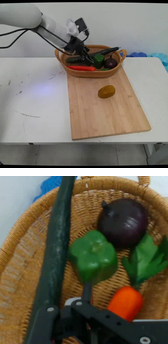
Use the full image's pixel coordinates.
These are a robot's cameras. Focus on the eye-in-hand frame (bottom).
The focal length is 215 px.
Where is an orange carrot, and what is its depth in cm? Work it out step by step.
Pixel: (126, 302)
Edges: (114, 294), (139, 310)
Apparent size = √((139 - 114)² + (310 - 294)²) = 30 px
True size ≈ 4.1 cm
Depth = focal length × true size / apparent size = 215 × 4.1 / 30 = 29.4 cm
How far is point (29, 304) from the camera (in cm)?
36.2
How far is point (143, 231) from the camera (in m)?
0.33
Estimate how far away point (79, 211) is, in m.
0.39
